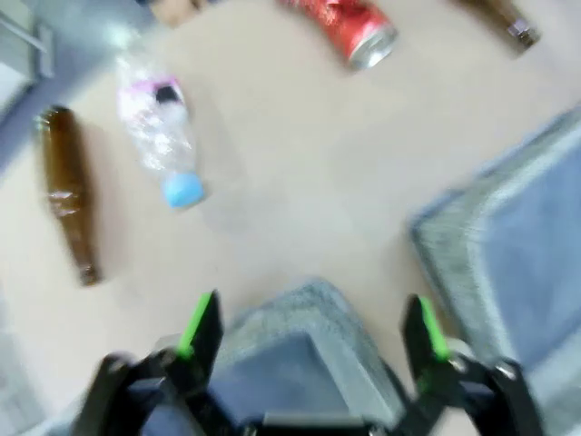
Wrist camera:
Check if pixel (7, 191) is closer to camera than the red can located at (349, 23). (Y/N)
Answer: N
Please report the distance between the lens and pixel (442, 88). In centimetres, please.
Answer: 26.2
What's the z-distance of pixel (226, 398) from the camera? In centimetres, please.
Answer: 27.2
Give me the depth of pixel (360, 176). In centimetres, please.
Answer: 26.9
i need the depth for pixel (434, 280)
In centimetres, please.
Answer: 24.9
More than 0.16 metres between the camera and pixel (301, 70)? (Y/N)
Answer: Y
